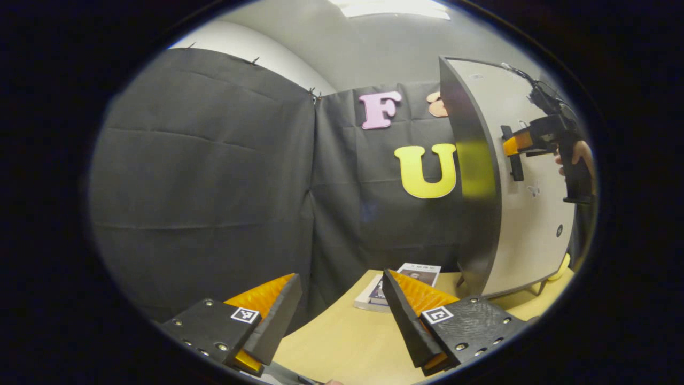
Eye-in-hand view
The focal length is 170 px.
How much further from the camera does the surface at (296, 106) appear to be than the surface at (258, 97) in cm?
Depth difference is 26.3 centimetres.
Figure out the depth difference between the surface at (414, 112) and the closer surface at (487, 191)
I need it in cm.
The surface at (414, 112) sits 57.8 centimetres further back.
depth of the surface at (318, 121)
I need it in cm.
Approximately 110.3 centimetres.
What is the distance between the camera and the surface at (349, 149) in cm?
The depth is 101.7 centimetres.
how far away is the surface at (294, 119) from the camera in this shot
I need it in cm.
I'd estimate 96.4 centimetres.
